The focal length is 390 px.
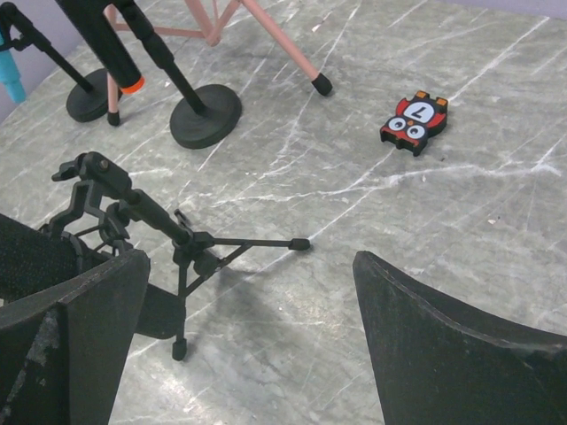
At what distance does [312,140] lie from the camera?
480 millimetres

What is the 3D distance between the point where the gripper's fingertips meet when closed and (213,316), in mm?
282

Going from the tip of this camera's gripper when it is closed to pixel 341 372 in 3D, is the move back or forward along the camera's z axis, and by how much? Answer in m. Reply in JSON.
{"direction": "forward", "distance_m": 0.198}

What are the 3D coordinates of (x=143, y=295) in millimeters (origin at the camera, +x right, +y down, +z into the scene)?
(-53, 31, 143)

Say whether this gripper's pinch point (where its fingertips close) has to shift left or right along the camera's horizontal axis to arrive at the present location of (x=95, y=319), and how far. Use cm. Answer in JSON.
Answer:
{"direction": "left", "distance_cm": 3.8}

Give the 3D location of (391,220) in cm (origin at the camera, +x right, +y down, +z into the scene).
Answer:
(11.0, 0.9, 40.0)

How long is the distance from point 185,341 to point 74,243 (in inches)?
8.37

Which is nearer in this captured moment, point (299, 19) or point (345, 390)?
point (345, 390)

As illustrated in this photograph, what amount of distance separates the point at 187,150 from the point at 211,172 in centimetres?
6.2

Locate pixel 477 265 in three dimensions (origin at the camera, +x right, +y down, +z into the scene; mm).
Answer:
(175, 48, 357)

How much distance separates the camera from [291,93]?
529mm

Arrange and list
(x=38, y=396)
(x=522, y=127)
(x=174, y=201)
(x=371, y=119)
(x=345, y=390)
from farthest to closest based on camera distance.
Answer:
(x=174, y=201) > (x=371, y=119) > (x=522, y=127) > (x=345, y=390) > (x=38, y=396)

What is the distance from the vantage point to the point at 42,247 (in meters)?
0.196

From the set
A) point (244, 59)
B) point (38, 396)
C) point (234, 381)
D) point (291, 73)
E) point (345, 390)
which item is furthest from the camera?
point (244, 59)

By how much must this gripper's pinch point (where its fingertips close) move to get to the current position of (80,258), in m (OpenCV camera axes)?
(-0.103, 0.009, 0.065)

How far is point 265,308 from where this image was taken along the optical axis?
1.299 feet

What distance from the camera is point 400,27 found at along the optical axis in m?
0.526

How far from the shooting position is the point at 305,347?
0.366m

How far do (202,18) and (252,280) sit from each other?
38.4 cm

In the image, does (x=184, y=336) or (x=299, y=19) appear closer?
(x=184, y=336)

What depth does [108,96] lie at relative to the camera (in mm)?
577

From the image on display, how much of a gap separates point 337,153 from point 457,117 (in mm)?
136

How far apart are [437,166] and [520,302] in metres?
0.154

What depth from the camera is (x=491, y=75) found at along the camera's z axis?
1.463 feet

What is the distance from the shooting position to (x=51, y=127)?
67.4 cm

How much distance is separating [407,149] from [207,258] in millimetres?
248

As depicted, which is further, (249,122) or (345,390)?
(249,122)
